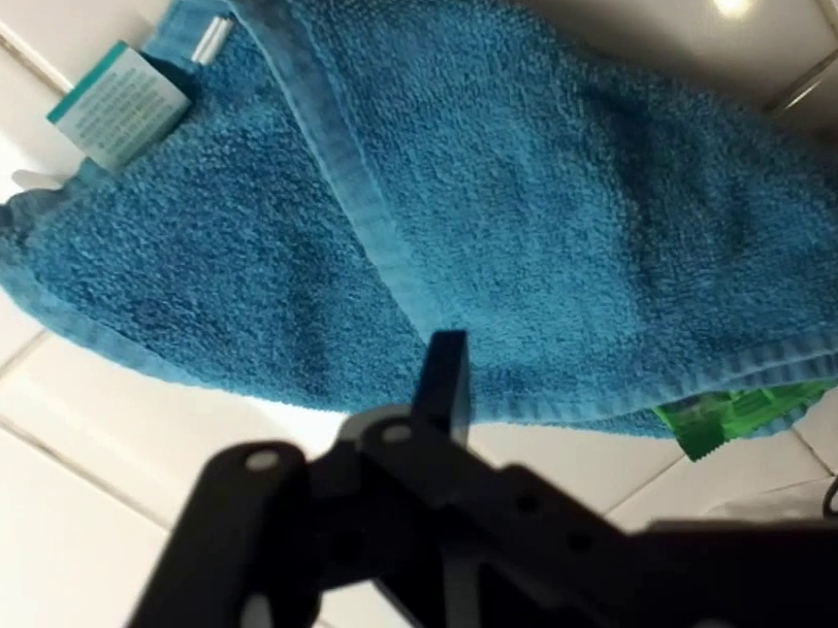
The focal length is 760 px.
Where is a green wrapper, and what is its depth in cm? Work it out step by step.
Location: (742, 414)
Opposite edges: (673, 435), (826, 392)
Span in pixels = √((826 − 673)² + (435 − 392)²) = 159 px
Actual span ≈ 5.9 cm
Distance from the camera = focal length × actual span ÷ span in pixels = 760 × 5.9 ÷ 159 = 28.2 cm
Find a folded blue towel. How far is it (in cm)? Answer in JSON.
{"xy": [506, 196], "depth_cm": 23.5}
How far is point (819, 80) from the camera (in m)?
0.28
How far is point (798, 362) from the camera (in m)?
0.25
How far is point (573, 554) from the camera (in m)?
0.08
